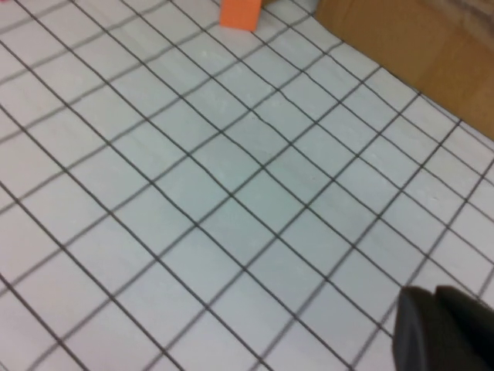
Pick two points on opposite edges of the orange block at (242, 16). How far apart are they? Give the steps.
Real size ≈ 3.9 cm
Opposite edges: (219, 16), (258, 16)
Apparent size = 258 - 219 = 39 px
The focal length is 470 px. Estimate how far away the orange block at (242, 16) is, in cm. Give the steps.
Distance from the camera = focal length · real size / apparent size = 470 · 3.9 / 39 = 47.0 cm
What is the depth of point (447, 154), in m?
0.45
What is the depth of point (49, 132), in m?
0.36
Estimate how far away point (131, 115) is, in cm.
39.0
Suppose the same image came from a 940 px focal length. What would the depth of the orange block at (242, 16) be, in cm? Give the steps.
Distance from the camera = focal length · real size / apparent size = 940 · 3.9 / 39 = 94.0 cm
